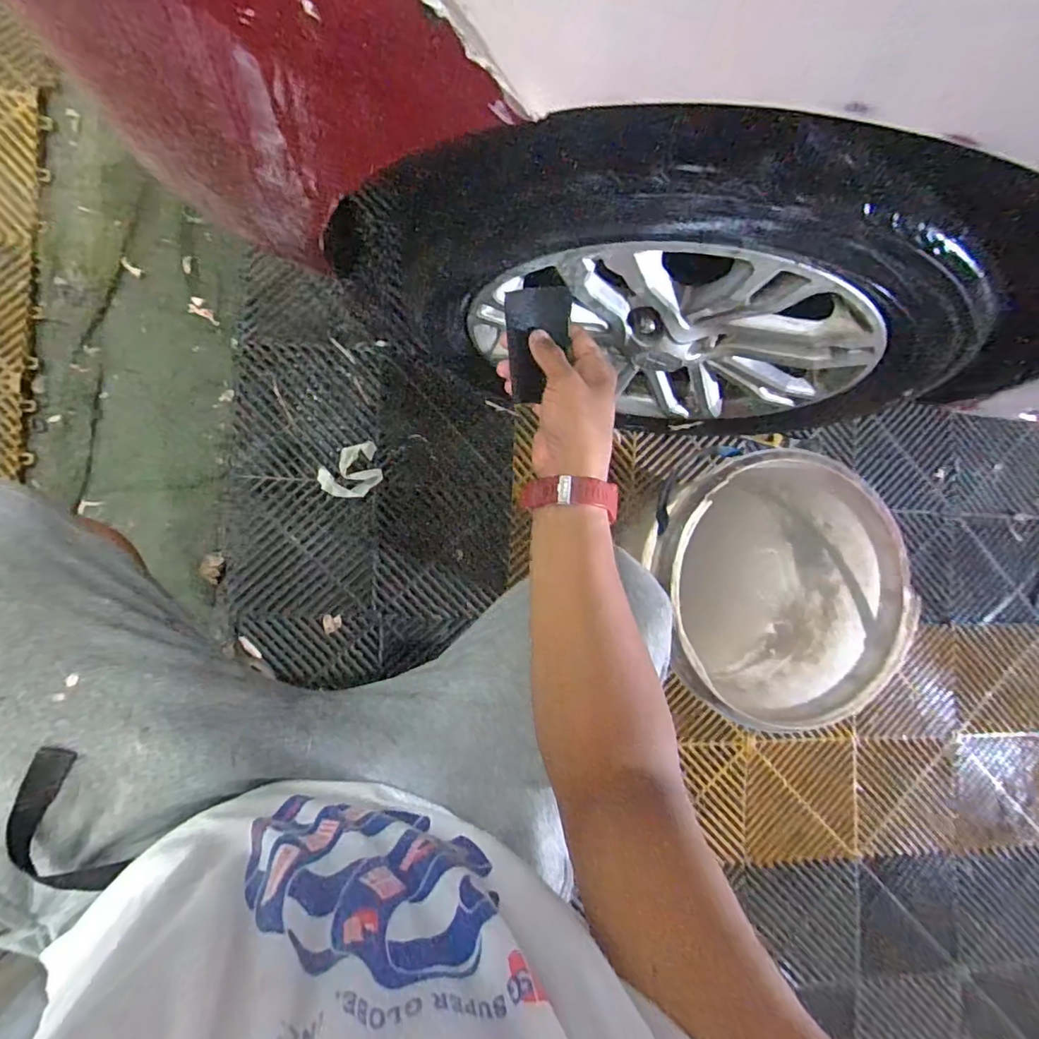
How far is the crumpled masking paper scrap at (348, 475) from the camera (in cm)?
79.6
